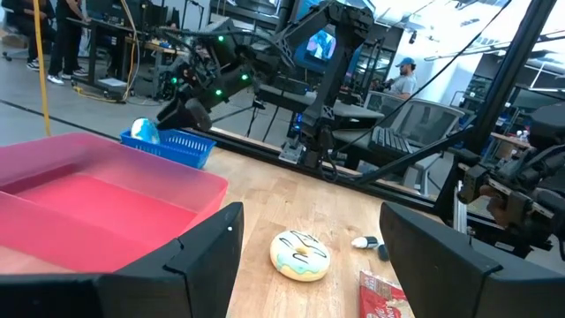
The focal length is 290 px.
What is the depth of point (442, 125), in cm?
175.6
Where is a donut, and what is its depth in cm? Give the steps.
Pixel: (298, 253)
Edge pixels: (270, 248), (328, 264)
Span in the image = sqrt((328 - 270)^2 + (264 - 248)^2) = 60 px
True span ≈ 7.8 cm
Distance = focal length * true span / span in the image = 290 * 7.8 / 60 = 37.7 cm
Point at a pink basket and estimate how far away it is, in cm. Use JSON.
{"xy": [101, 200], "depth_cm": 40.3}
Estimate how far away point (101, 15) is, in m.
3.642
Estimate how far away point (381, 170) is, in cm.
72.3
